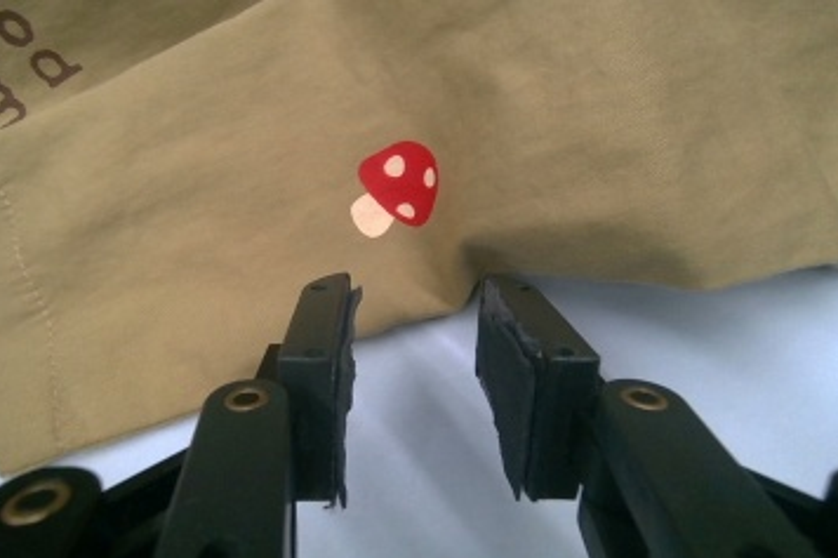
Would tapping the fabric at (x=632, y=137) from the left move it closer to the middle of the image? no
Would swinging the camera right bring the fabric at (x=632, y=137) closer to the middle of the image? yes
